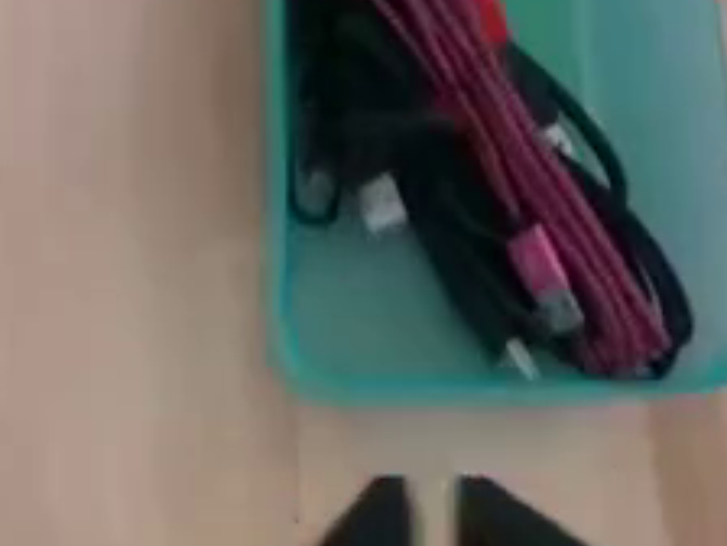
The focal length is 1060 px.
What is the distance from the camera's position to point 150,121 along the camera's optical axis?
0.323 m

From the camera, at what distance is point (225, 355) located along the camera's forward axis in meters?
0.309

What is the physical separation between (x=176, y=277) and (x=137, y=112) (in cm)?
5.4

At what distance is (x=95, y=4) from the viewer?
33.0 cm

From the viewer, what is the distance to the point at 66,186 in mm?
312

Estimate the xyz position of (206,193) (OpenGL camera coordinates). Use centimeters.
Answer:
(-4.8, 2.4, -32.1)

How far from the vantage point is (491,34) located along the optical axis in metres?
0.303

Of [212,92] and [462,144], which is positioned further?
[212,92]

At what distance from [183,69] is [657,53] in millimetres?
152

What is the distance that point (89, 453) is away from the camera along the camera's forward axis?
0.959ft

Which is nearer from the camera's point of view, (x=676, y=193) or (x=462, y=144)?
(x=462, y=144)

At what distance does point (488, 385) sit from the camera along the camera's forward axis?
30.5 cm

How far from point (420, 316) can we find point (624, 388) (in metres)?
0.067

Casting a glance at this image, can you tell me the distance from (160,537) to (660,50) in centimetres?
21.8

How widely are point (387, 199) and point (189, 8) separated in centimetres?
9.4

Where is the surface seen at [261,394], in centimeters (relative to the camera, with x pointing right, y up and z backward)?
(-3.0, -3.6, -30.8)

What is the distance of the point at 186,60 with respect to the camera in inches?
13.06

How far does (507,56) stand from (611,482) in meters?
0.133

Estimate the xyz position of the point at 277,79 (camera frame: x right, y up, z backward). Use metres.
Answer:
(-0.024, 0.054, -0.298)

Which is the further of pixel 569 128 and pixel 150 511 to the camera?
pixel 569 128

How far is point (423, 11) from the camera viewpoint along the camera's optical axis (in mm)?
291
